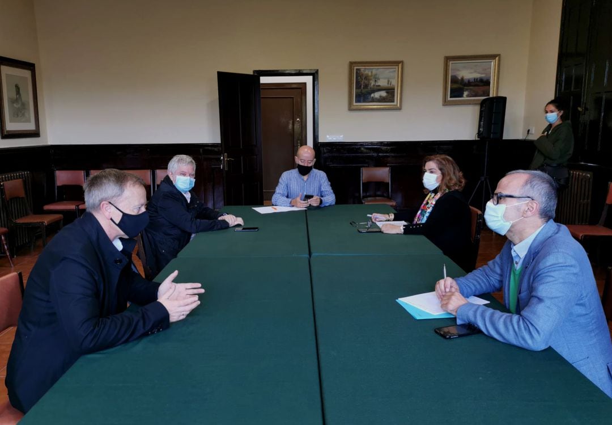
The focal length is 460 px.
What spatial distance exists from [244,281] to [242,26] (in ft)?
18.5

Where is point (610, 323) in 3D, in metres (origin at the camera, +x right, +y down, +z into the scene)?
(2.24, 0.82, 3.40)

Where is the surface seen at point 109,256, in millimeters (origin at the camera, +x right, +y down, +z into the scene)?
(-741, 165, 1742)

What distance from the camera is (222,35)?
22.7 feet

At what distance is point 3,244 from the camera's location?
5168 mm

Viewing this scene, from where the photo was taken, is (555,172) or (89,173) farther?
(89,173)

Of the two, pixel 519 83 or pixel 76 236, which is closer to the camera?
pixel 76 236

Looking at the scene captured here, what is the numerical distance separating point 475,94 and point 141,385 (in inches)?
270

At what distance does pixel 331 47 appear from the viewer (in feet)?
22.7

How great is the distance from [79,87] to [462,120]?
19.3ft

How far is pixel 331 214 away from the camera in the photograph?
400 centimetres

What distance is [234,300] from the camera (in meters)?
1.97

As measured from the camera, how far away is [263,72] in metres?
6.94

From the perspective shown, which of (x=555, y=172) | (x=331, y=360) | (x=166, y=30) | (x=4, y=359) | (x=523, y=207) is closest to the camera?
(x=331, y=360)

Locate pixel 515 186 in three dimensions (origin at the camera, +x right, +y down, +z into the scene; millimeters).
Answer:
(841, -104, 1848)

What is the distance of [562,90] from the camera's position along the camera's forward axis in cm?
591

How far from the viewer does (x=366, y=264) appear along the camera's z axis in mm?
2500

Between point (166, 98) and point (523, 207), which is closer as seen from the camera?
point (523, 207)

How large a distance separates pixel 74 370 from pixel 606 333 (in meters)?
1.82

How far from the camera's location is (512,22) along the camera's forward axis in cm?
681

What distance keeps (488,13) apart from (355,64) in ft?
6.80

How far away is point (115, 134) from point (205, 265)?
5482mm

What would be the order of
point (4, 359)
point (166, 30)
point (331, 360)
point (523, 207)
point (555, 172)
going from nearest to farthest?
point (331, 360) < point (523, 207) < point (4, 359) < point (555, 172) < point (166, 30)
